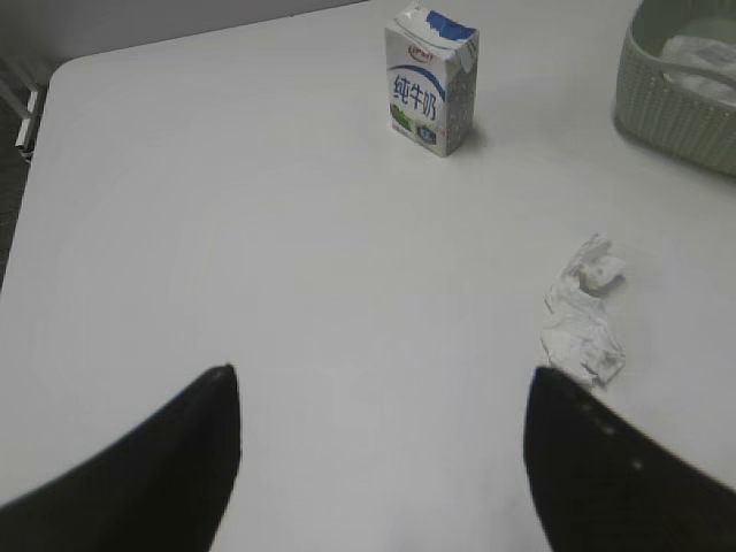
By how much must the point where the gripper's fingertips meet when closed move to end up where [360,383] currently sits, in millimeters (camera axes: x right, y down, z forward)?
(-10, 54, 269)

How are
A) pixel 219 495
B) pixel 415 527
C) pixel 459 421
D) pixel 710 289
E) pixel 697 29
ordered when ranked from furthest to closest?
pixel 697 29, pixel 710 289, pixel 459 421, pixel 415 527, pixel 219 495

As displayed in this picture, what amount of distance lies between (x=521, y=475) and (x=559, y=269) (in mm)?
149

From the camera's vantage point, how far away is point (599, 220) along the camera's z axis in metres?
0.43

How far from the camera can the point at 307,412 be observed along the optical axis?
0.38 m

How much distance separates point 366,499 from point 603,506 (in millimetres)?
293

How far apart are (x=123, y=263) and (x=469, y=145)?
30.4 centimetres

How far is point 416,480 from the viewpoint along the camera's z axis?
354 mm

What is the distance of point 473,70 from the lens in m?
0.43

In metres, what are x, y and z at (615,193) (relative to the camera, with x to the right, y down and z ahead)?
(0.190, -0.050, 0.443)

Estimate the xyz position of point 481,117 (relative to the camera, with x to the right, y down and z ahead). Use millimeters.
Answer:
(96, -123, 497)

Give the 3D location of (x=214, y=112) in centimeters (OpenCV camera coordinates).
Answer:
(-14.9, -13.9, 53.8)

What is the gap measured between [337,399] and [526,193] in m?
0.22

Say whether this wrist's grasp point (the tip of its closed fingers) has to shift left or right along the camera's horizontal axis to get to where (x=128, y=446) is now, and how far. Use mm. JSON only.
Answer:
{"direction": "left", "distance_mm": 39}

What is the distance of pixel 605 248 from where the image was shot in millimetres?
407

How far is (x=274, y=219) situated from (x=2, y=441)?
24.8 centimetres

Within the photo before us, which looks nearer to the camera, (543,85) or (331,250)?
(331,250)

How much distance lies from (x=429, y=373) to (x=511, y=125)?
0.23 metres

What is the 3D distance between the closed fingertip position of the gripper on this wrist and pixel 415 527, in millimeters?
256

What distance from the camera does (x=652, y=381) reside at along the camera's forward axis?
0.37 metres

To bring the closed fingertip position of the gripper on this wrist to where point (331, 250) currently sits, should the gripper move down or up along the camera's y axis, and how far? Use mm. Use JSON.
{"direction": "up", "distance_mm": 39}

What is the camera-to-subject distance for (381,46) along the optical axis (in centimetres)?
55.7

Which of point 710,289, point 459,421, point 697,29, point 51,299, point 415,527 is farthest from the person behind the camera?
point 697,29

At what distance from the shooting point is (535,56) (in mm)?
526

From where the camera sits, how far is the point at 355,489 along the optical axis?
355 millimetres

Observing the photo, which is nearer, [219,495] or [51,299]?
[219,495]

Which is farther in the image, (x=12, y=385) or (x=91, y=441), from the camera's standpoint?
(x=12, y=385)
